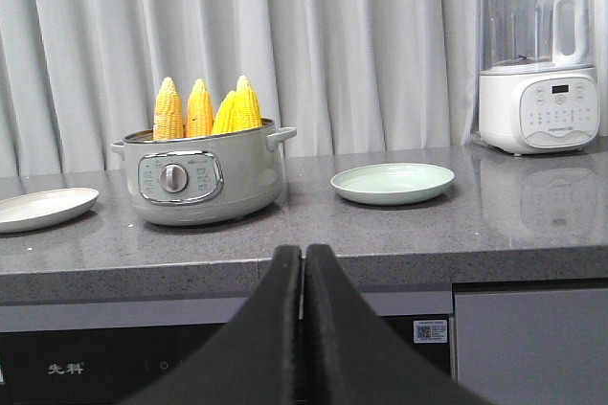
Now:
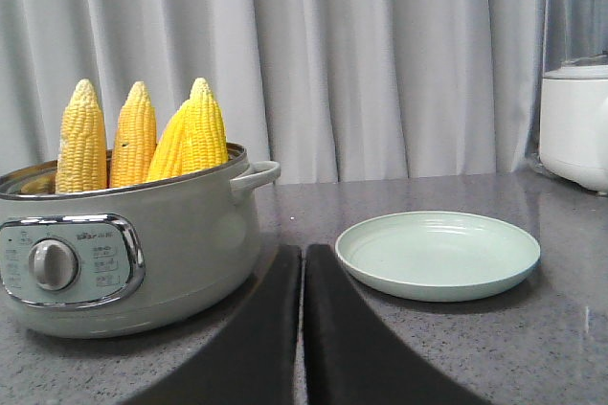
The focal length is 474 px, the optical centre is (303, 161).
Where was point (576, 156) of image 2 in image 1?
[499, 129]
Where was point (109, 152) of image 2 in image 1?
[184, 124]
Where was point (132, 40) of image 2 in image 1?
[178, 49]
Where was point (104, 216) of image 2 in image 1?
[201, 152]
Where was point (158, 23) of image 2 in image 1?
[198, 36]
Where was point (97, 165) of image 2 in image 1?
[179, 131]
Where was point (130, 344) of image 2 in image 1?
[212, 228]
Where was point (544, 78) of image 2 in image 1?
[480, 75]
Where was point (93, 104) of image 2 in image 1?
[175, 93]
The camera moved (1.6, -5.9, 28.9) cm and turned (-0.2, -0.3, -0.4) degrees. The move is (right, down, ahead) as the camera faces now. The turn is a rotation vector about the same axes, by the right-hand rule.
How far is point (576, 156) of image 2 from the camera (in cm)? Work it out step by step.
Same point in image 1: (499, 129)
Lens distortion: small
Without the rotation = (499, 129) rotated by (0.2, 0.3, 0.4) degrees = (502, 129)
Parallax in x = 502 - 576 = -74 px
Pixels from centre = 502 - 303 = 199 px
Depth = (focal length × move right - pixels from centre × move ahead) / parallax = (474 × 1.6 - 199 × 28.9) / (-74) = (758.4 - 5751.1) / (-74) = -4992.7 / (-74) = 67.5 cm
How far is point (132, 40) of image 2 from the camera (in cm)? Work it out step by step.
Same point in image 1: (178, 49)
Lens distortion: small
Without the rotation = (178, 49) rotated by (0.2, 0.3, 0.4) degrees = (181, 47)
Parallax in x = 181 - 132 = 49 px
Pixels from centre = 181 - 303 = -122 px
Depth = (focal length × move right - pixels from centre × move ahead) / parallax = (474 × 1.6 - (-122) × 28.9) / 49 = (758.4 - (-3525.8)) / 49 = 4284.2 / 49 = 87.4 cm
